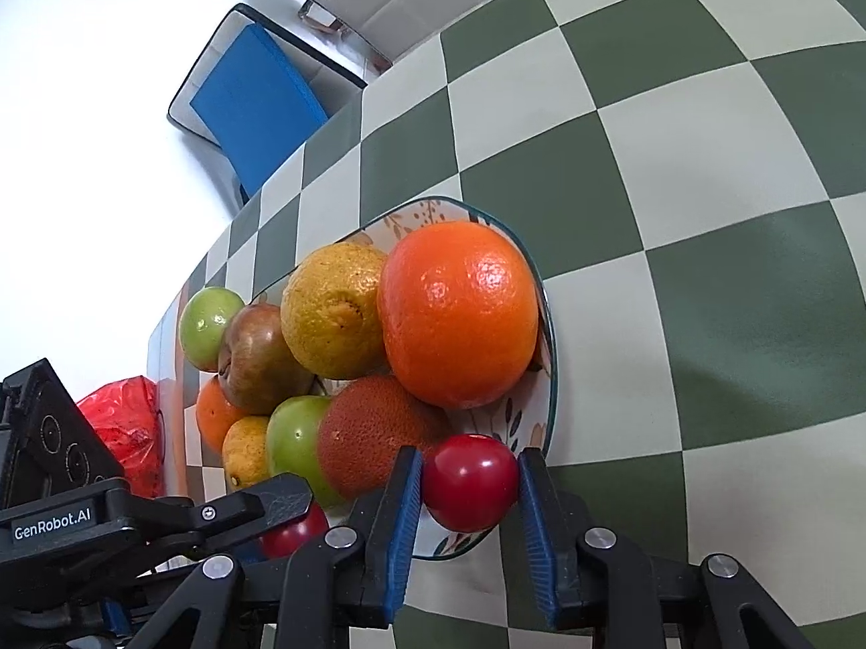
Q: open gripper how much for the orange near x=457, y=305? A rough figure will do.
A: 49 mm
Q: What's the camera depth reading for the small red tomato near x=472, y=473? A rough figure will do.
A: 112 mm
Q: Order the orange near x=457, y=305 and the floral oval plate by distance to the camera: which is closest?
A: The orange
